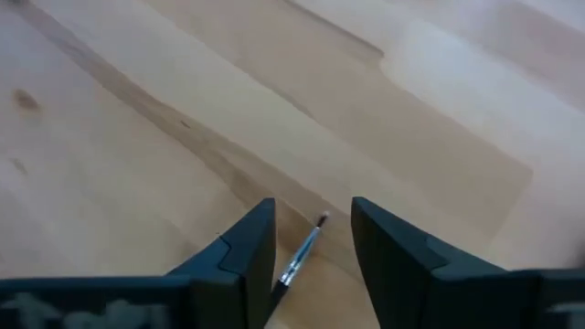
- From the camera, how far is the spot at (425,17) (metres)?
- 0.173 m
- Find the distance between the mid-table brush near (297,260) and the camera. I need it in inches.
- 5.6 in
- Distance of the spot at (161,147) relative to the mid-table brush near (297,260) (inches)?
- 3.7 in
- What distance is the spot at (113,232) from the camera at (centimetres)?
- 15.2 cm
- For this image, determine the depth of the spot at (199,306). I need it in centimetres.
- 3.6 cm
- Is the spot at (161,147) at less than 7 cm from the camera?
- No
